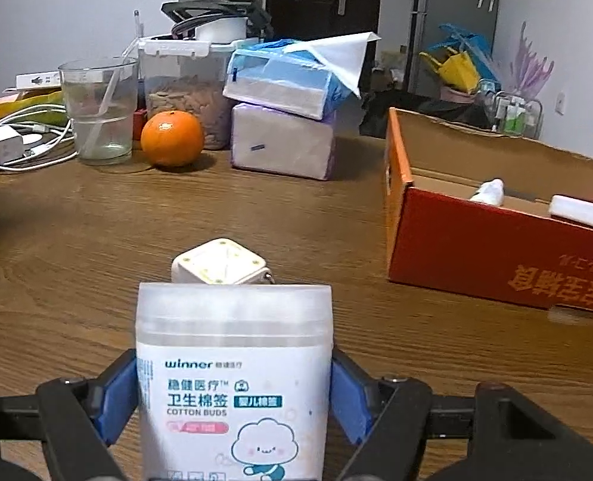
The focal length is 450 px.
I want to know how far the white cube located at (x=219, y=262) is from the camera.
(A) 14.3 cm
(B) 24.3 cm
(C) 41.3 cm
(B)

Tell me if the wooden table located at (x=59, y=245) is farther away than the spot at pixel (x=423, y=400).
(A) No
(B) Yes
(B)

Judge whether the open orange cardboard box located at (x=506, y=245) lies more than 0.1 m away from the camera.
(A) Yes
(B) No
(A)

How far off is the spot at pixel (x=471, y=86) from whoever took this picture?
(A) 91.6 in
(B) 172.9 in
(A)

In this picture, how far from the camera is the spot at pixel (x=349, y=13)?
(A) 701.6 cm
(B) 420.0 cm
(B)

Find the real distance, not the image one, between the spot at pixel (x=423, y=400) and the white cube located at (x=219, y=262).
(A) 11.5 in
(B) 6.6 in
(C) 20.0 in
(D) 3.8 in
(B)

